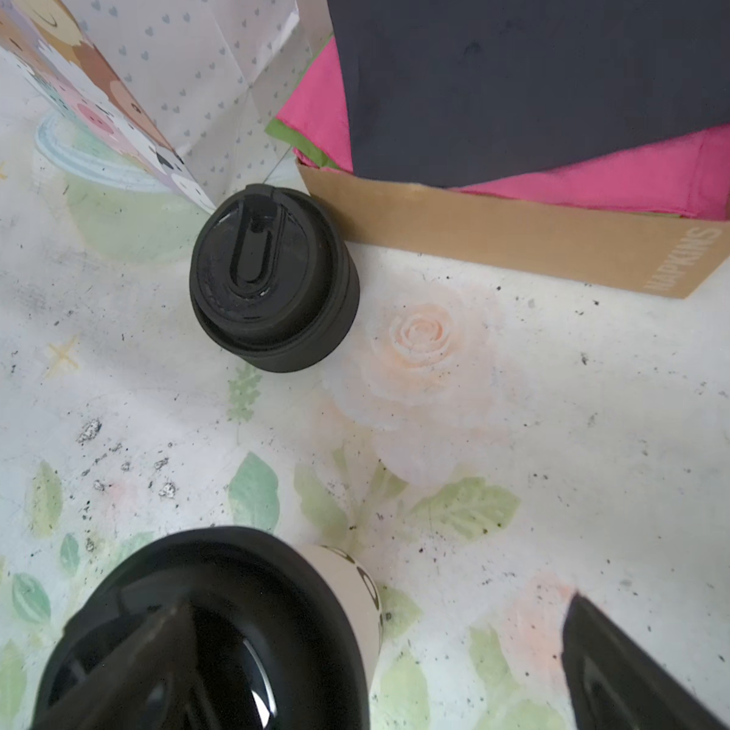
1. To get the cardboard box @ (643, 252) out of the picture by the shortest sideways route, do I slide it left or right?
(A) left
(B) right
(B)
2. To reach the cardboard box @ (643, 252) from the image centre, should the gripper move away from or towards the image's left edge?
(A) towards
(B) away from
(B)
